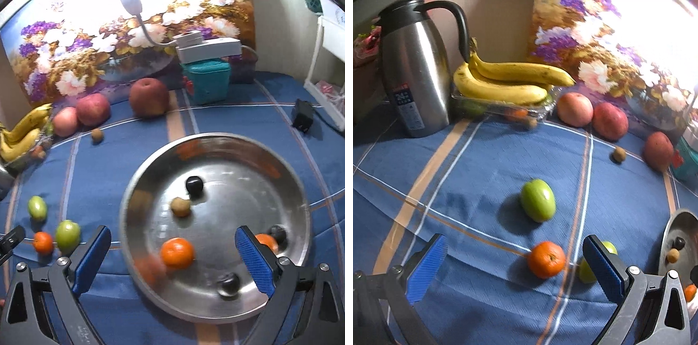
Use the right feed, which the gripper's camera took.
- the green fruit at (538, 199) to the tangerine at (546, 259) dist (m): 0.064
- the steel thermos at (415, 72) camera range (m): 0.165
- camera-to-point (497, 298) distance (m): 0.134
- the green fruit at (538, 199) depth (m): 0.173
- point (651, 216) depth (from camera) (m): 0.206
